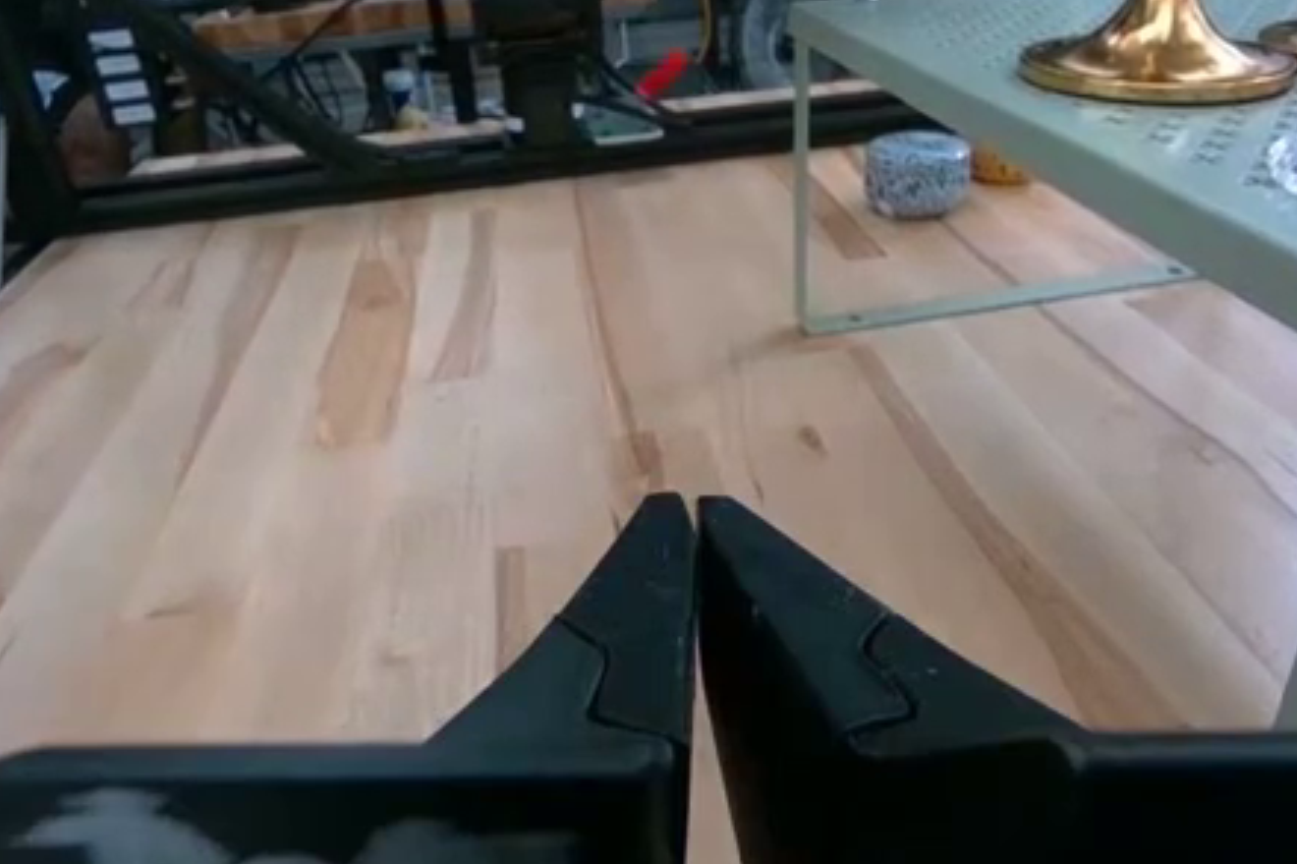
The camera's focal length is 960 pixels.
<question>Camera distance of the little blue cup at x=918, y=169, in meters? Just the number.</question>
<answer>0.556</answer>
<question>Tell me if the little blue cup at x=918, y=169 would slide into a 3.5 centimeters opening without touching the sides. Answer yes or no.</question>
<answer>No</answer>
